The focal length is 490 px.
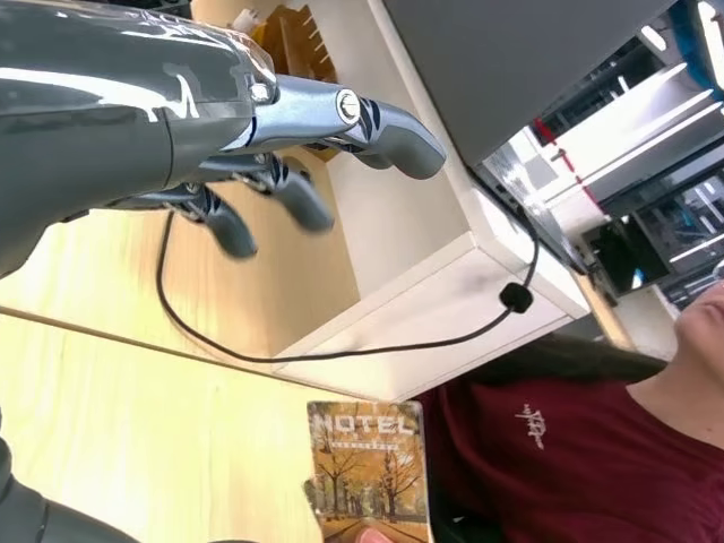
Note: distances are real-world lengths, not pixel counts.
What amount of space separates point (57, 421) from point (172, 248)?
0.664ft

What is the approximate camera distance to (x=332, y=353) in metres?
0.470

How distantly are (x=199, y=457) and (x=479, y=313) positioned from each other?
26.6 cm

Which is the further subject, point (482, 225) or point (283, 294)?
point (283, 294)

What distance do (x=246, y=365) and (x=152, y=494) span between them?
15.3 cm

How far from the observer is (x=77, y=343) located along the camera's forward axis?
0.330m

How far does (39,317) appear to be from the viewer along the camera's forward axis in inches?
12.56

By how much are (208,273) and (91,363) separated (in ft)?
0.542

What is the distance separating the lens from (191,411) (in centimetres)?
37.6

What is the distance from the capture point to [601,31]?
31.6 cm

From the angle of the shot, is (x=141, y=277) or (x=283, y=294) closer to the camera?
(x=141, y=277)

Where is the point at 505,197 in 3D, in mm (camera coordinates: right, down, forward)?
(115, -60, 407)

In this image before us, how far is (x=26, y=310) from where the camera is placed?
0.314 meters

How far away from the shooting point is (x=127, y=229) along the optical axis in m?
0.424

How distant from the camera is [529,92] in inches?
13.65

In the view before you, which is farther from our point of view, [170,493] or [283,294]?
[283,294]

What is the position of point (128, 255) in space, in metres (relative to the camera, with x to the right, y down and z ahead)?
(-0.205, -0.014, 0.410)

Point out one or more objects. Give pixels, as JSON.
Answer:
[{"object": "ID card", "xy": [368, 475]}]
